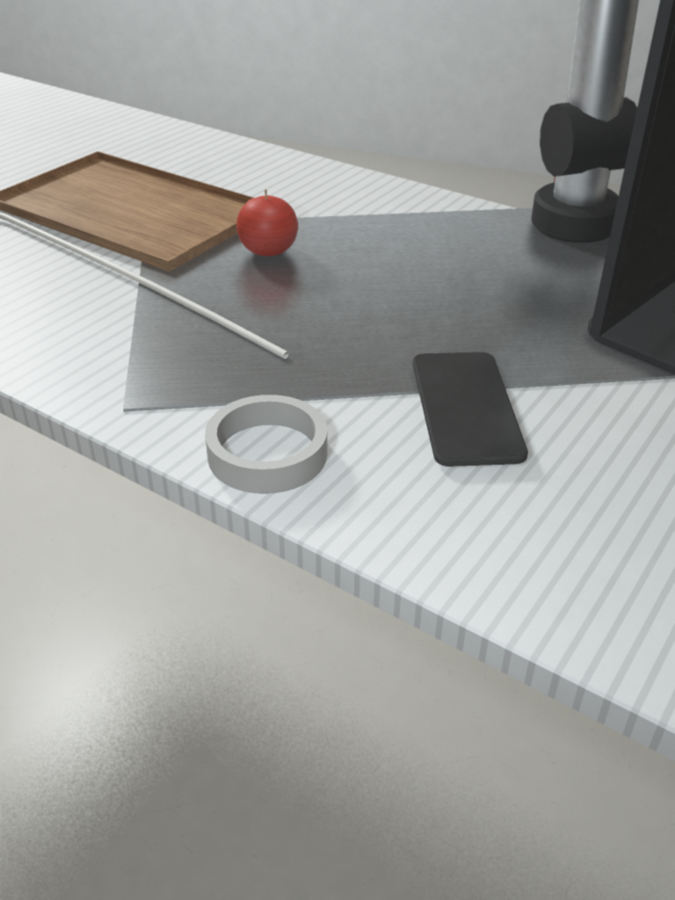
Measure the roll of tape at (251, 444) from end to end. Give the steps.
Physical size ≈ 9.1 cm
Endpoints: (206, 444), (326, 444)
Apparent size = 326 - 206 = 120 px
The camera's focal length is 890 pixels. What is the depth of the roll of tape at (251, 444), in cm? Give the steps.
Distance from the camera = focal length × physical size / apparent size = 890 × 9.1 / 120 = 67.5 cm
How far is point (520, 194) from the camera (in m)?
3.426
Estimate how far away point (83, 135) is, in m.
1.254
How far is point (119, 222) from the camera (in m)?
1.019
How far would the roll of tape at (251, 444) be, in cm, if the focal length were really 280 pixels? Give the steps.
Distance from the camera = focal length × physical size / apparent size = 280 × 9.1 / 120 = 21.2 cm
